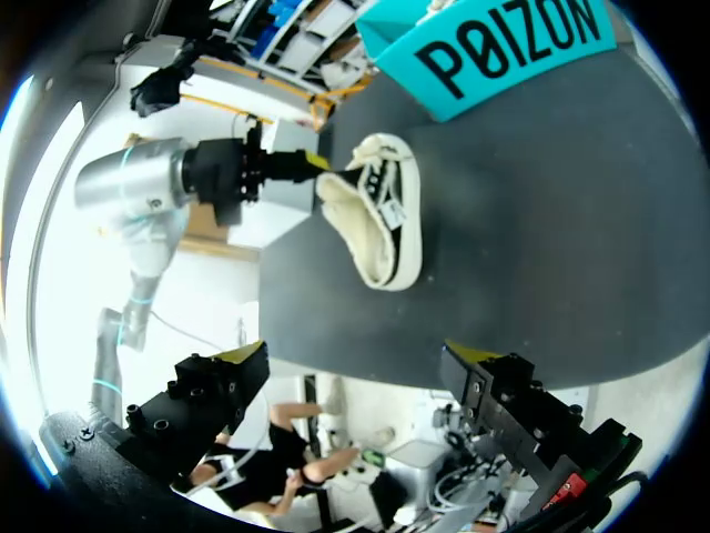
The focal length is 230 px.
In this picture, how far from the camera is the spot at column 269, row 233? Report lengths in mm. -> 695 millimetres
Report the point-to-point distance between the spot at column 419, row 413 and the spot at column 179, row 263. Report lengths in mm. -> 1671 millimetres
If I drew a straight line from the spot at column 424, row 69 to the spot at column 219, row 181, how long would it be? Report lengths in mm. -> 282 millimetres
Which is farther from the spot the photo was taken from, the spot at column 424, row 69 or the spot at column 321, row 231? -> the spot at column 321, row 231
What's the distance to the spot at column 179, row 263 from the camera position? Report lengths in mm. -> 1254 millimetres
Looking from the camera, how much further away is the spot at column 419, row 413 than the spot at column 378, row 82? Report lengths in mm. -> 454 millimetres
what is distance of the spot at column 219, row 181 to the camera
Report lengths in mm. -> 211 millimetres
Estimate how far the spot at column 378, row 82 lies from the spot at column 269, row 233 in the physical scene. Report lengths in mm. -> 538 millimetres
